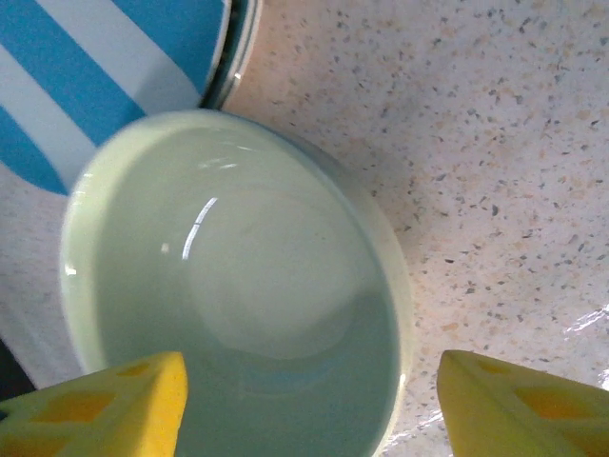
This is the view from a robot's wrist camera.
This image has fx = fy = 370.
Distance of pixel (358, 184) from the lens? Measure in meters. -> ~0.176 meters
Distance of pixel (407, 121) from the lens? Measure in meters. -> ~0.163 meters
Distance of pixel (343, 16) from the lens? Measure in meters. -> ~0.166 meters
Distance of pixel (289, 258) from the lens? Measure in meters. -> ~0.198 meters
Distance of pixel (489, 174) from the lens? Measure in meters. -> ~0.153 meters
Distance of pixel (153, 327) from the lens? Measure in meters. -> ~0.195 meters
